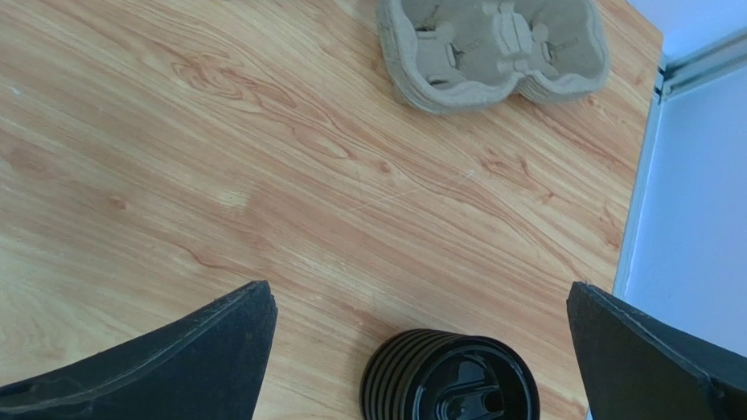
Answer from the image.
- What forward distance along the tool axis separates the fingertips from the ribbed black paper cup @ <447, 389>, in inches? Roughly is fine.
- 2 inches.
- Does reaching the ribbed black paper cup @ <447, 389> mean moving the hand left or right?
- Right.
